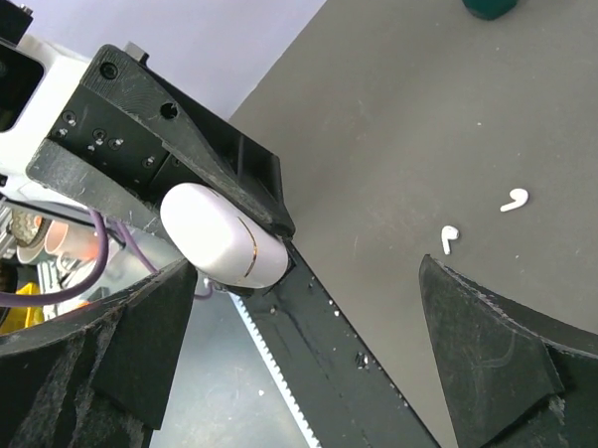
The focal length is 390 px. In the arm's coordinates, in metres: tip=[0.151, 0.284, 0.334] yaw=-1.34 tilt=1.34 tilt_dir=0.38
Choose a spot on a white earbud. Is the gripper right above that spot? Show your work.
White earbud: at (449, 231)
Going straight down, the gripper lands at: (474, 343)
Offset right in the image ≈ -0.008 m
Offset up in the image ≈ 0.122 m
Image right, in the arm's axes = (cos(yaw), sin(yaw)) = (cos(-1.34), sin(-1.34)) = (0.229, -0.973)
Image up, in the arm's axes = (-sin(yaw), cos(yaw)) = (0.973, 0.229)
Move = offset right × image right + offset up × image up = -0.008 × (0.229, -0.973) + 0.122 × (0.973, 0.229) = (0.117, 0.036) m
New position = tip + move = (0.151, 0.284) + (0.117, 0.036) = (0.268, 0.320) m
Length of the move = √(0.117² + 0.036²) = 0.122 m
Lined up (within 0.02 m)? 0.122 ≥ 0.02, so no
